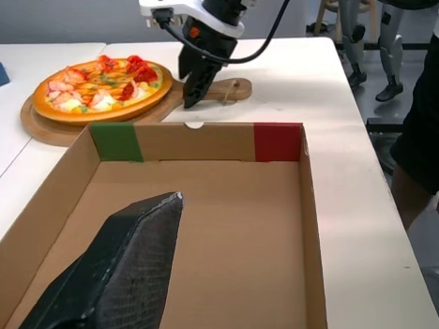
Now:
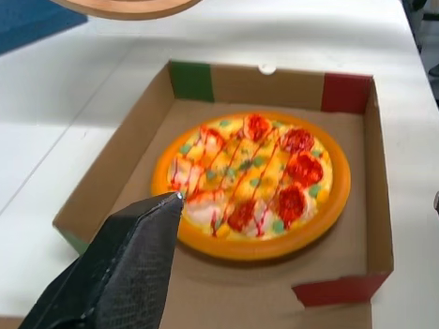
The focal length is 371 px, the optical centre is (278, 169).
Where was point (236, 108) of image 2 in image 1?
[167, 165]
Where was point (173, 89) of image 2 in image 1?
[97, 151]
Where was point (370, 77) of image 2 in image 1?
[300, 124]
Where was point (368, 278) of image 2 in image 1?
out of view
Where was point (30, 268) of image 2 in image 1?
out of view
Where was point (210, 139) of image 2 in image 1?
hidden
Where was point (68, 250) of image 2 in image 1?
out of view
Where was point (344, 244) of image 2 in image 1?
[282, 309]
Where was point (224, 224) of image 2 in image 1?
hidden
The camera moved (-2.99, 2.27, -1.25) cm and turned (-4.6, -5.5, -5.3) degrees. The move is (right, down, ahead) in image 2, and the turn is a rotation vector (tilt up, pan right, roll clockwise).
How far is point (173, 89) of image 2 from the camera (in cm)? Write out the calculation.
In image 1: (97, 151)
Lens distortion: small
Without the rotation = (97, 151) rotated by (4.6, 5.5, 5.3) degrees = (142, 108)
Disparity in x = 142 - 173 = -31 px
Pixels from centre = 142 - 278 = -136 px
Depth = (focal length × move right - pixels from centre × move ahead) / disparity = (371 × (-2.99) - (-136) × (-1.25)) / (-31) = (-1109.29 - 170) / (-31) = -1279.29 / (-31) = 41.3 cm
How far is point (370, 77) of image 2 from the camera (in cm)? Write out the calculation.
In image 1: (300, 124)
Lens distortion: small
Without the rotation = (300, 124) rotated by (4.6, 5.5, 5.3) degrees = (342, 97)
Disparity in x = 342 - 370 = -28 px
Pixels from centre = 342 - 278 = 64 px
Depth = (focal length × move right - pixels from centre × move ahead) / disparity = (371 × (-2.99) - 64 × (-1.25)) / (-28) = (-1109.29 - (-80)) / (-28) = -1029.29 / (-28) = 36.8 cm
